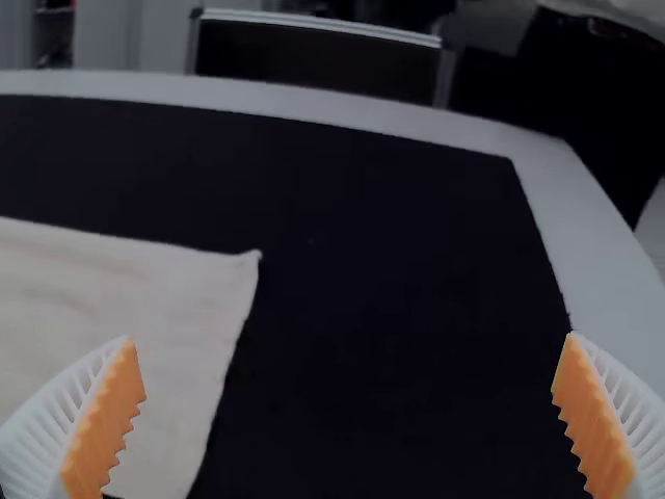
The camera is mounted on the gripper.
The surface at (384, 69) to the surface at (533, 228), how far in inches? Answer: 41.0
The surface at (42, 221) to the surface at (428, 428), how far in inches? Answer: 16.3
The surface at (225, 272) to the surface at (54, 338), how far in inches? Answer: 6.5
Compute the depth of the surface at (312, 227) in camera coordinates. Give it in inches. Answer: 22.4
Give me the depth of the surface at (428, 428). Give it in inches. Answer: 14.1
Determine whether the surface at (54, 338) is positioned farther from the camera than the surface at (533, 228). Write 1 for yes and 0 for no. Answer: 0
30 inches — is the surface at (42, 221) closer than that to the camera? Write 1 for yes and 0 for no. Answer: 1
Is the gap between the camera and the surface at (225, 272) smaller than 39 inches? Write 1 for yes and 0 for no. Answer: 1
